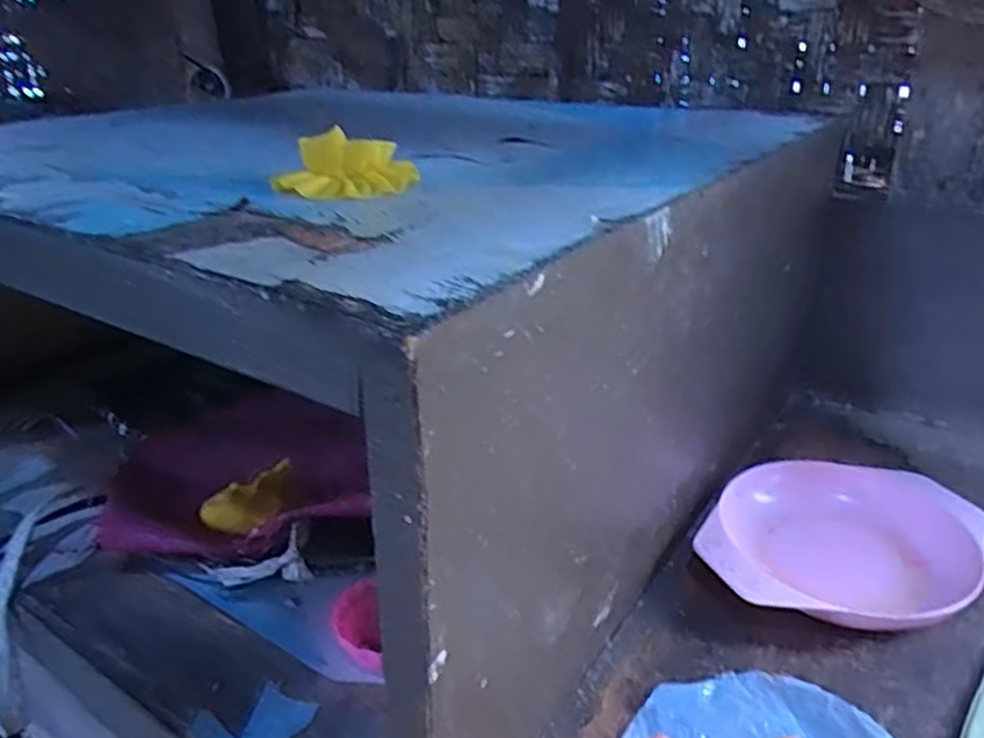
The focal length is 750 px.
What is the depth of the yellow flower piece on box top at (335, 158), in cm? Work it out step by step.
Opposite edges: (269, 180), (418, 179)
Physical size ≈ 7.3 cm
Size in pixels = √((418 - 269)² + (180 - 179)²) = 149 px
Distance = focal length · physical size / size in pixels = 750 · 7.3 / 149 = 36.7 cm
